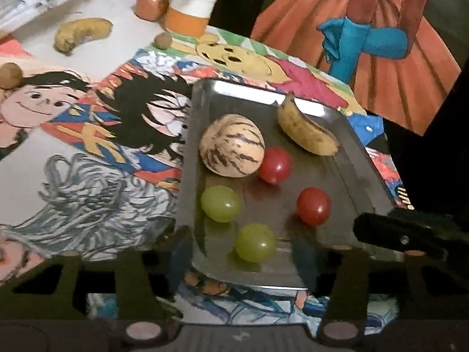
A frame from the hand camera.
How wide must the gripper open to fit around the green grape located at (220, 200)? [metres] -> 0.027 metres
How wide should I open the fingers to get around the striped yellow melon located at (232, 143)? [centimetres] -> 5.1 centimetres
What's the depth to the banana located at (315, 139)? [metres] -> 0.347 metres
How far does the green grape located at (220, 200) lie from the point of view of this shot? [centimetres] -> 23.0 centimetres
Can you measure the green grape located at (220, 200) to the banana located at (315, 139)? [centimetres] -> 15.6 centimetres
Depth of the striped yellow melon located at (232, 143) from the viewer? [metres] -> 0.257 metres
